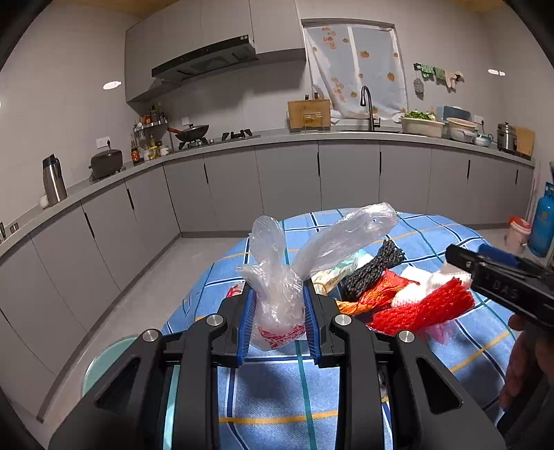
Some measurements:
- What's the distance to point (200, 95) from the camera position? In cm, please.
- 173.6 centimetres.
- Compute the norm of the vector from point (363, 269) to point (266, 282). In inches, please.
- 8.3 inches.
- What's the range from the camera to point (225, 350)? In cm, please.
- 6.5 centimetres.
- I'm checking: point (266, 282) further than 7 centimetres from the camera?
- Yes.
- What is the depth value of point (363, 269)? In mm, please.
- 272 millimetres.
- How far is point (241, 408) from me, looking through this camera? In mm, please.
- 155 millimetres.
